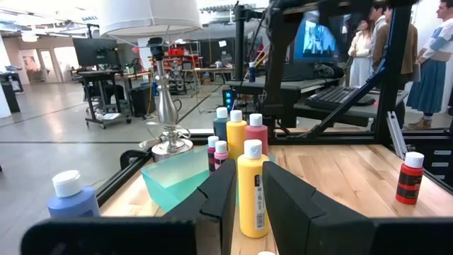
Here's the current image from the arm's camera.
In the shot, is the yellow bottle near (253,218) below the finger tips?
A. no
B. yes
B.
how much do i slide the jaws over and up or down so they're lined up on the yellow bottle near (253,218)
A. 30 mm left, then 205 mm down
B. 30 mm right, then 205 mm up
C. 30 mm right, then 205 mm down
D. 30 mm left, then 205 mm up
C.
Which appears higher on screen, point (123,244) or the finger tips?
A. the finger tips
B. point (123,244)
A.
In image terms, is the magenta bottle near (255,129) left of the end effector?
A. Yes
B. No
B.
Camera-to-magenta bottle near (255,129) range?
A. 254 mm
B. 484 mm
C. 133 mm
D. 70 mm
B.
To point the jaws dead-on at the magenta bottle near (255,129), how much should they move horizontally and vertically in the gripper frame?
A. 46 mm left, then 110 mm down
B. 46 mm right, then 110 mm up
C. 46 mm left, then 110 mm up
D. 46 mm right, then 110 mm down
D.
